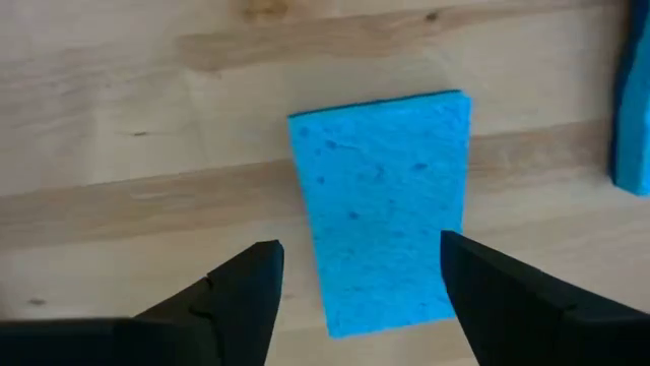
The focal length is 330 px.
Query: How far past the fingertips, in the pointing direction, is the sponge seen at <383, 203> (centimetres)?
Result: 1.8 centimetres
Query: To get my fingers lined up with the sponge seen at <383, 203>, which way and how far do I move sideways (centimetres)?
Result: 1.1 centimetres to the right
